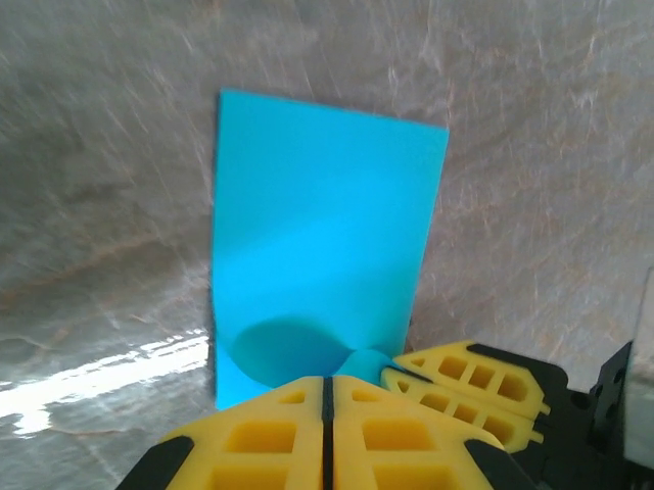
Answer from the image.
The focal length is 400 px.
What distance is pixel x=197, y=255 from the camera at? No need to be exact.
12 cm
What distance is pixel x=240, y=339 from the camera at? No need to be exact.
14 cm
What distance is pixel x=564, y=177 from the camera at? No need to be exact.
24 cm
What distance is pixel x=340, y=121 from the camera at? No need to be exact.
14 cm
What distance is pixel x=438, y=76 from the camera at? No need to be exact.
16 cm
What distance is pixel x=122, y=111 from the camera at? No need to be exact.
10 cm
